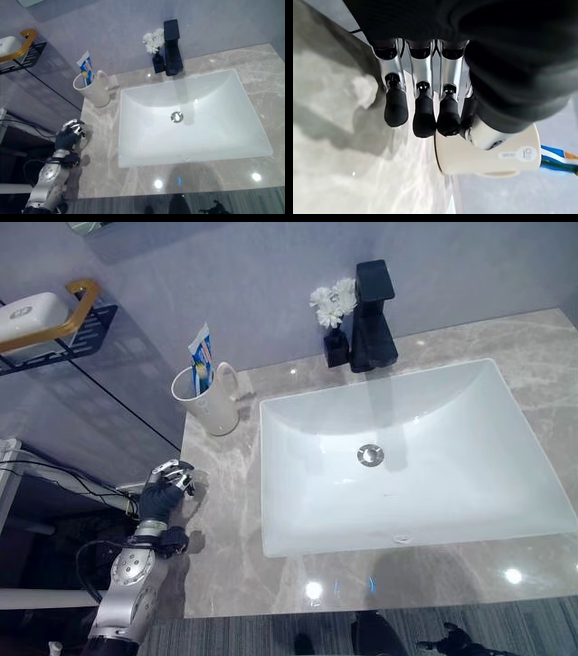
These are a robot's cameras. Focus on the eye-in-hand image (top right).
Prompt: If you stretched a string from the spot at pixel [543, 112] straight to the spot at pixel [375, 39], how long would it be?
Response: 85 mm.

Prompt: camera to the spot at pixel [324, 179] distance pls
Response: 77 mm.

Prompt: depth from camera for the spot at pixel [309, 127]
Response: 74 mm.

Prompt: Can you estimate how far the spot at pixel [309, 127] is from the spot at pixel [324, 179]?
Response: 25 mm.

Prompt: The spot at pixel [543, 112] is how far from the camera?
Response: 61 mm.

